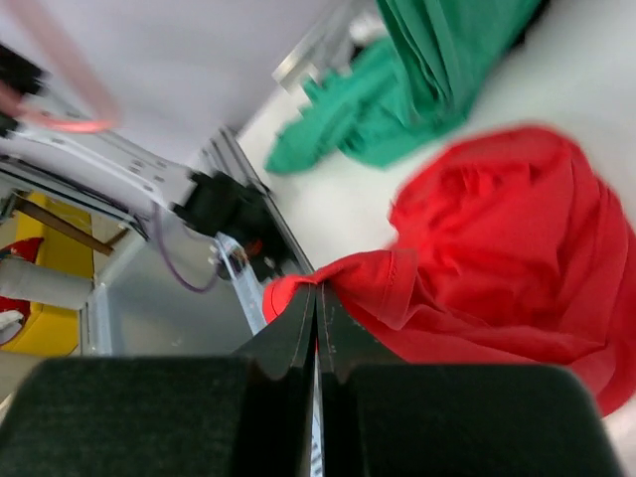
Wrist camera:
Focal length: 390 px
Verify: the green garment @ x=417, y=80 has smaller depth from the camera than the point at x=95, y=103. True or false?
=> true
